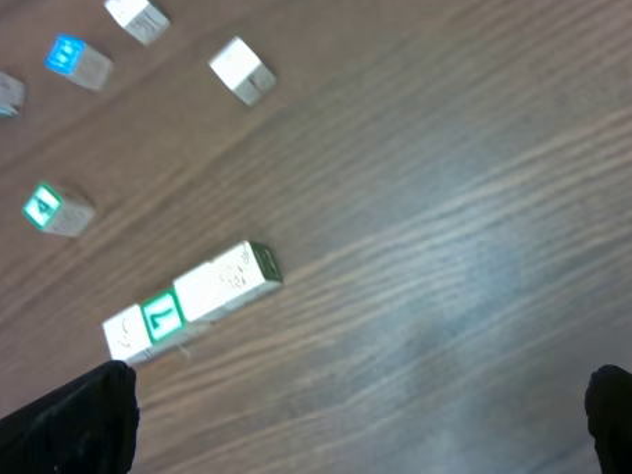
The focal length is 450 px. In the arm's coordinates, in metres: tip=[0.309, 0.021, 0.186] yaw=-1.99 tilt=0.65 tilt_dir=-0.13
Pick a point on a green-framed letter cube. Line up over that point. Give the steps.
Green-framed letter cube: at (57, 210)
Going straight down, the gripper lands at: (441, 336)
Gap right in the picture ~ -0.280 m
Gap up in the picture ~ 0.087 m
Picture right, in the arm's axes = (cos(yaw), sin(yaw)) = (cos(-1.99), sin(-1.99)) = (-0.407, -0.913)
Picture up, in the arm's axes = (-sin(yaw), cos(yaw)) = (0.913, -0.407)
Move = gap right * picture right + gap up * picture up = -0.280 * (-0.407, -0.913) + 0.087 * (0.913, -0.407) = (0.193, 0.220) m
New position = tip + move = (0.309, 0.021) + (0.193, 0.220) = (0.502, 0.241) m
Length of the move = sqrt(0.193**2 + 0.220**2) = 0.293 m
Lined up before the move (within 0.02 m)? 0.293 >= 0.02, so no
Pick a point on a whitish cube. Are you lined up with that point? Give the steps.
Whitish cube: at (143, 21)
Going straight down, the gripper lands at: (441, 336)
Gap right in the picture ~ -0.232 m
Gap up in the picture ~ 0.244 m
Picture right, in the arm's axes = (cos(yaw), sin(yaw)) = (cos(-1.99), sin(-1.99)) = (-0.407, -0.913)
Picture up, in the arm's axes = (-sin(yaw), cos(yaw)) = (0.913, -0.407)
Move = gap right * picture right + gap up * picture up = -0.232 * (-0.407, -0.913) + 0.244 * (0.913, -0.407) = (0.317, 0.113) m
New position = tip + move = (0.309, 0.021) + (0.317, 0.113) = (0.626, 0.134) m
Length of the move = sqrt(0.317**2 + 0.113**2) = 0.337 m
Lined up (within 0.02 m)? 0.337 >= 0.02, so no
